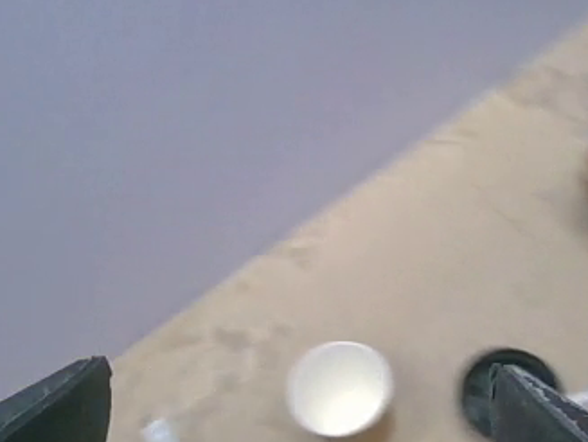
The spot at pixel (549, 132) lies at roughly 0.824 meters from the camera.
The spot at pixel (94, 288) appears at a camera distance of 0.729 meters.
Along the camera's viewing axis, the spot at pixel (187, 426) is 0.708 meters out.
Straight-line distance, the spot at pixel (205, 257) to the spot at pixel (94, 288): 0.126 meters.
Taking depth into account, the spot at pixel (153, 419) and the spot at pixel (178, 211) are 0.217 meters apart.
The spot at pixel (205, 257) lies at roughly 0.789 meters from the camera.
